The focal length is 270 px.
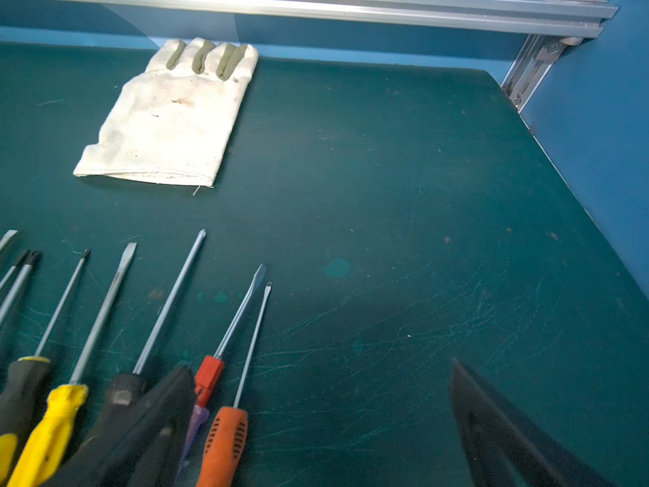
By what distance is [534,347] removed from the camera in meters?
0.20

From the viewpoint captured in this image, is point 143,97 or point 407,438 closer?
point 407,438

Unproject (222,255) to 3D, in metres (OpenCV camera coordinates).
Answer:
(-0.081, 0.008, 0.213)

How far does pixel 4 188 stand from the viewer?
22.8 centimetres

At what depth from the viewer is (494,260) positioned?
0.769 ft

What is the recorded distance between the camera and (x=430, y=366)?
18.4 cm

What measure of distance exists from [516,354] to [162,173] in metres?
0.31

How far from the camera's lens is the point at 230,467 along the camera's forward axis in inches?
5.26

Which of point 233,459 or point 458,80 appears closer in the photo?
point 233,459

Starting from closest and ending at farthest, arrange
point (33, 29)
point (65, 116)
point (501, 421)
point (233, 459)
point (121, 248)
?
point (501, 421), point (233, 459), point (121, 248), point (65, 116), point (33, 29)

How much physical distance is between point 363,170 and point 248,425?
0.22m

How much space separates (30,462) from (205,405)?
76mm

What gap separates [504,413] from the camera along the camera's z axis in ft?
0.25

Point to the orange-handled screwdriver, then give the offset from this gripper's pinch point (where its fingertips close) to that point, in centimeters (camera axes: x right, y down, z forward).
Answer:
(223, 447), offset (-5.2, 4.5, 4.0)

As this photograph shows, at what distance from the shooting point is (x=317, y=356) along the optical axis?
0.18m

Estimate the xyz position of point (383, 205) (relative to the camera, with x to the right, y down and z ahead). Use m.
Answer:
(0.054, -0.034, 0.256)

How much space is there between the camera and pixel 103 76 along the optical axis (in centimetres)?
33.7

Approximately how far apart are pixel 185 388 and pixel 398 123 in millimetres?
331
